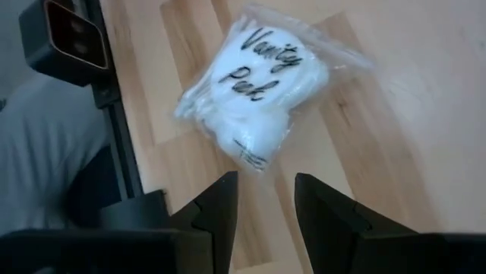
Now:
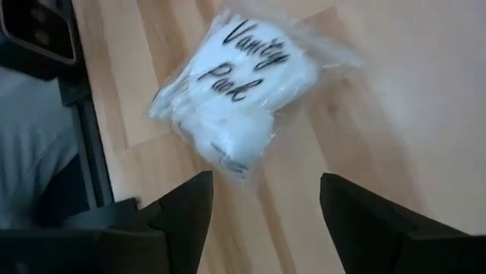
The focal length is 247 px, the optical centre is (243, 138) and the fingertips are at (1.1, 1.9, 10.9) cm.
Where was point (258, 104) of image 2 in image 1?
[275, 103]
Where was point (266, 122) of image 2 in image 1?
[282, 119]
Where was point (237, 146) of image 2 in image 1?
[256, 141]
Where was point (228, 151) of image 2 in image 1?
[249, 145]
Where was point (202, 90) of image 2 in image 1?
[223, 92]
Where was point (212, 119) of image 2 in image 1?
[233, 117]
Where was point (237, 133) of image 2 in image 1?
[256, 130]
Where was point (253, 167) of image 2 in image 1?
[271, 159]
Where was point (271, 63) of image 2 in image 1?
[286, 66]
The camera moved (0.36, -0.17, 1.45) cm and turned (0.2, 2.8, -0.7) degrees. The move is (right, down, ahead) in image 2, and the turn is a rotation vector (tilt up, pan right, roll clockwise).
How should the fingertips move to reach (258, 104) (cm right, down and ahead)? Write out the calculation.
Match in image 1: (275, 103)
Lens distortion: small
Corrected for the turn = (275, 103) rotated by (-0.2, -2.8, 0.7) degrees = (263, 104)
Shift in x = 263 − 258 = 5 px, too small to triangulate
Depth ≈ 12.0 cm
Right of the camera = (x − centre x) × depth / focal length = (258 − 243) × 12.0 / 247 = 0.7 cm
Down from the camera = (y − centre y) × depth / focal length = (104 − 138) × 12.0 / 247 = -1.7 cm
From the fingertips = (right, down, depth) − fingertips = (0.7, -1.7, 12.0) − (1.1, 1.9, 10.9) = (-0.4, -3.6, 1.1) cm
Is that point where the fingertips would close? no
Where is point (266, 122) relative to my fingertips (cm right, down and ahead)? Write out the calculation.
Match in image 1: (282, 119)
Lens distortion: small
Corrected for the turn = (282, 119) rotated by (-0.2, -2.8, 0.7) degrees = (270, 120)
Shift in x = 270 − 266 = 4 px, too small to triangulate
Depth ≈ 11.8 cm
Right of the camera = (x − centre x) × depth / focal length = (266 − 243) × 11.8 / 247 = 1.1 cm
Down from the camera = (y − centre y) × depth / focal length = (122 − 138) × 11.8 / 247 = -0.8 cm
From the fingertips = (right, down, depth) − fingertips = (1.1, -0.8, 11.8) − (1.1, 1.9, 10.9) = (0.0, -2.7, 0.9) cm
Is that point where the fingertips would close? no
